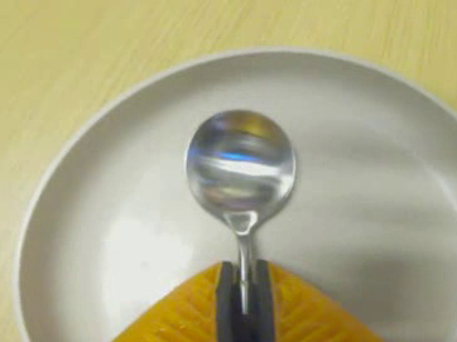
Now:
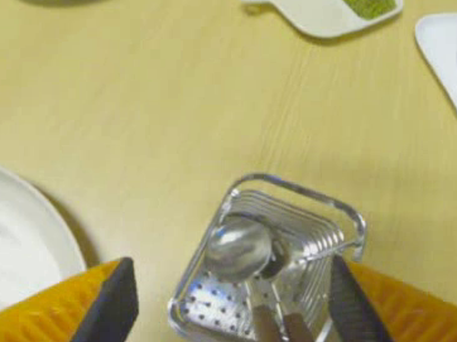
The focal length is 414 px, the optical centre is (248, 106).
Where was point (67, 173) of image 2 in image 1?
[401, 73]
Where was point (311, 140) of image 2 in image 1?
out of view
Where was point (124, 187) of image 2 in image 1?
out of view
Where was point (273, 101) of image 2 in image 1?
out of view
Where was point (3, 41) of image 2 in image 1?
out of view
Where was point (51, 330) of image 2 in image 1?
on the gripper
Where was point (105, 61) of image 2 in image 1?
out of view
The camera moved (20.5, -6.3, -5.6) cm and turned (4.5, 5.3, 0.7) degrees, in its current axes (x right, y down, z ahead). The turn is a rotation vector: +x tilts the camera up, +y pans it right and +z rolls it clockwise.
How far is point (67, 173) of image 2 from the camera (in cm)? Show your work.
In image 1: (401, 73)
Lens distortion: too large to triangulate
Depth ≈ 29.1 cm
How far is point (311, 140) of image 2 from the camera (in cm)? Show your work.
In image 1: out of view, so can't triangulate
Depth ≈ 33.6 cm
